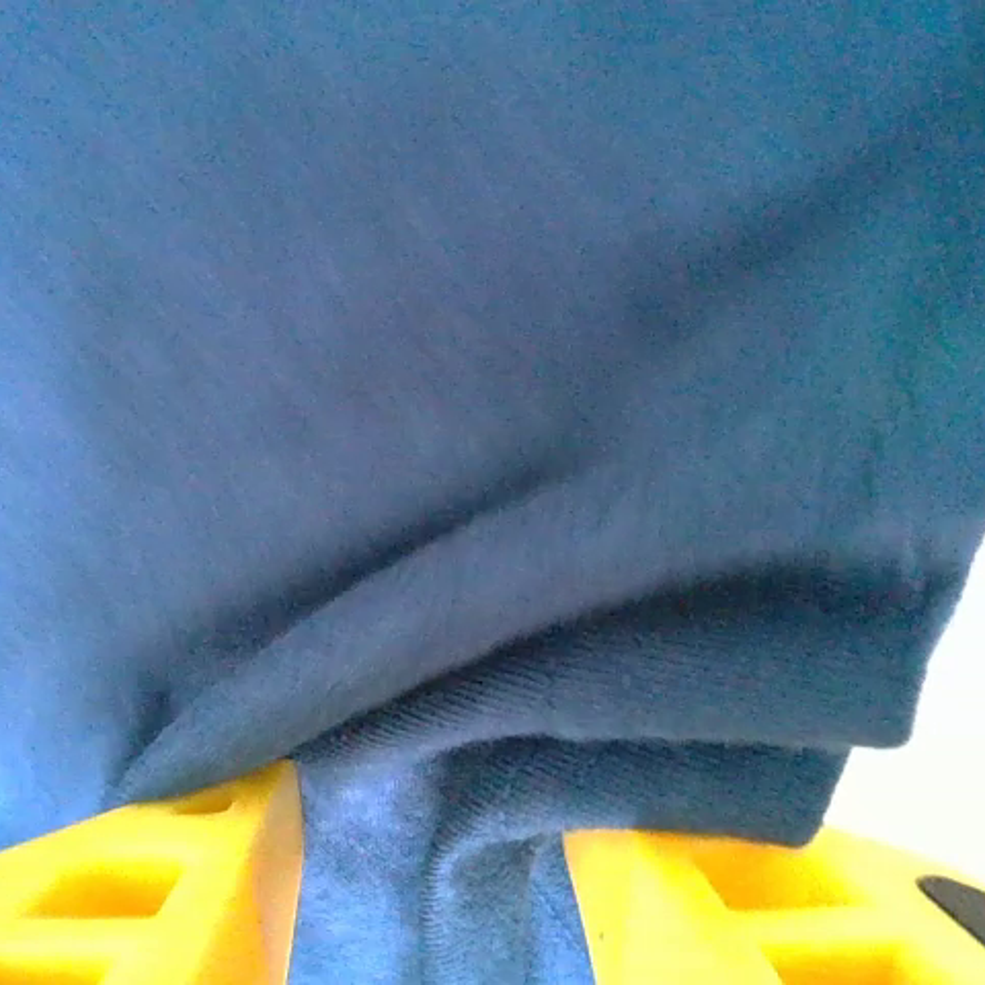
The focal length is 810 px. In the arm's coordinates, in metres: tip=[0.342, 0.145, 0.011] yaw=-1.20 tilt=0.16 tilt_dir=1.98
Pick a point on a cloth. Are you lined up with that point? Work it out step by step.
Cloth: pixel (495, 411)
Spot straight below the gripper: (436, 799)
Gap right in the picture ≈ 0.005 m
Gap up in the picture ≈ 0.047 m
Picture right, in the arm's axes = (cos(yaw), sin(yaw)) = (cos(-1.20), sin(-1.20)) = (0.362, -0.932)
Picture up, in the arm's axes = (-sin(yaw), cos(yaw)) = (0.932, 0.362)
Move = gap right × picture right + gap up × picture up = 0.005 × (0.362, -0.932) + 0.047 × (0.932, 0.362) = (0.046, 0.012) m
Goal = tip + move = (0.342, 0.145) + (0.046, 0.012) = (0.388, 0.157) m
Length of the move = √(0.046² + 0.012²) = 0.048 m
Lined up (within 0.02 m)? 0.048 ≥ 0.02, so no
